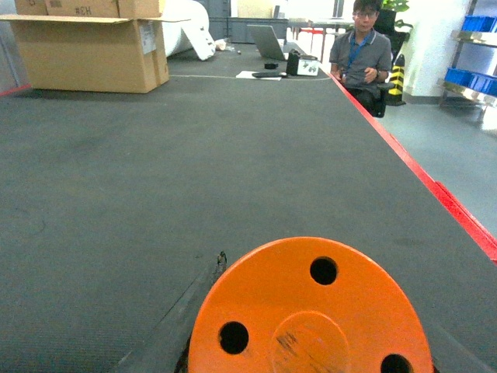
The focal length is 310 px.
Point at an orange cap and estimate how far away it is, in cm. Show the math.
Location: (311, 311)
Edges: (202, 305), (411, 305)
Apparent size = 411 − 202 = 209 px
Actual size ≈ 4.3 cm
Depth = focal length × actual size / apparent size = 310 × 4.3 / 209 = 6.4 cm
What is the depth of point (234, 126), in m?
0.89
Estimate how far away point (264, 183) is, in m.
0.60
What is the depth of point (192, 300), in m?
0.07
